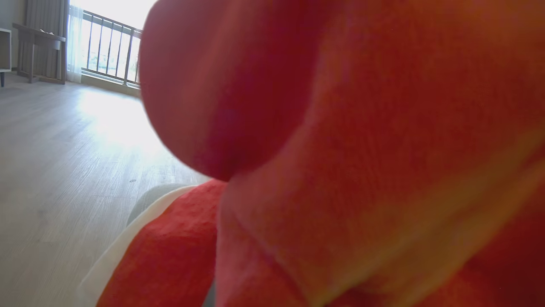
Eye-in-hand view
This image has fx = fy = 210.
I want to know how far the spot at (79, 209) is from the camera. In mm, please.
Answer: 807 mm
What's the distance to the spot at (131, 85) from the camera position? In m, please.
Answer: 2.951 m
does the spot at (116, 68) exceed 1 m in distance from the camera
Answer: yes
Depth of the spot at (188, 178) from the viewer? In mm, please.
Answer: 1280 mm
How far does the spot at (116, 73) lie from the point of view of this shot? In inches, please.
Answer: 117.0 in
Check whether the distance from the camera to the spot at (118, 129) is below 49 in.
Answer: no
